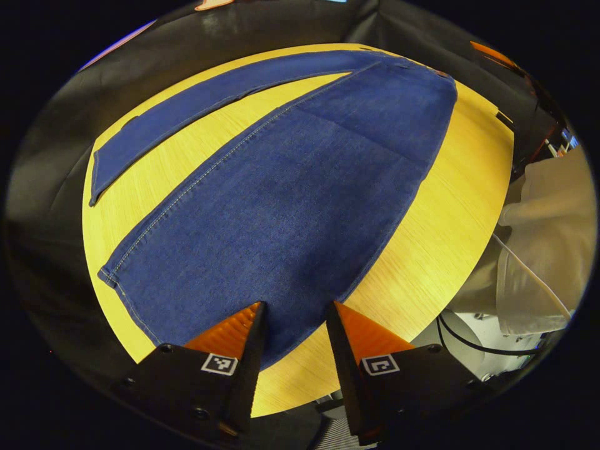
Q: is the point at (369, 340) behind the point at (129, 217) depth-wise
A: no
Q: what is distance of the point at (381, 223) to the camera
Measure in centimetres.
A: 15.9 centimetres
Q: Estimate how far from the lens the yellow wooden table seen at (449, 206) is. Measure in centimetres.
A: 16.5 centimetres
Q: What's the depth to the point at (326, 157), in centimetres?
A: 18.4 centimetres
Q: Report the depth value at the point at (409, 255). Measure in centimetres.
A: 14.8 centimetres
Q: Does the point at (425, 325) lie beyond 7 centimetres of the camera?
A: yes
